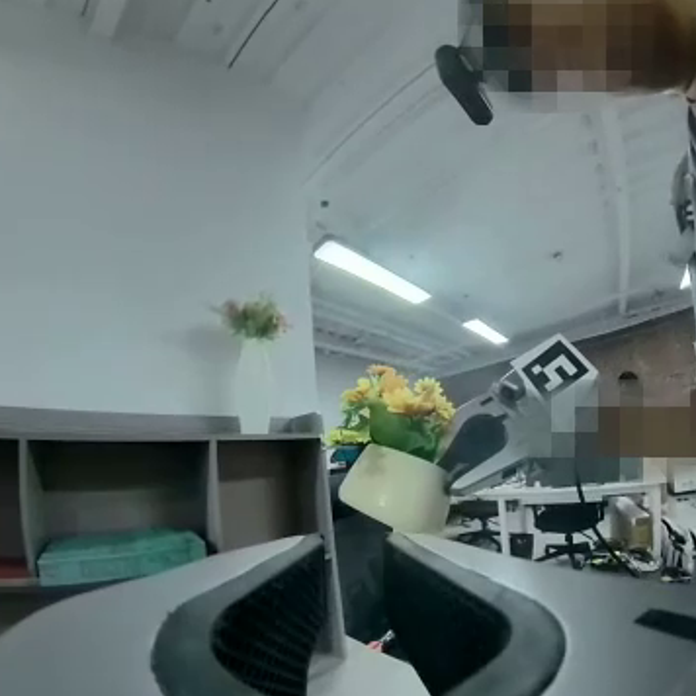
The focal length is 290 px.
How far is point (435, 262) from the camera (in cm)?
187.4
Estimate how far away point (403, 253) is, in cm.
175.6
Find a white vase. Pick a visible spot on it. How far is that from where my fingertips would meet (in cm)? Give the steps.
Where the fingertips would meet: pixel (380, 523), depth ≈ 11.0 cm
White vase: pixel (397, 489), depth ≈ 28.3 cm
Ahead = object depth - fingertip depth = 28.3 - 11.0 = 17.3 cm
Right of the fingertips ≈ 3.0 cm
Down from the fingertips ≈ 4.8 cm
Straight-line distance = sqrt(ahead^2 + right^2 + down^2) = sqrt(17.3^2 + 3.0^2 + 4.8^2) = 18.2 cm
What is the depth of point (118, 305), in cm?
36.7
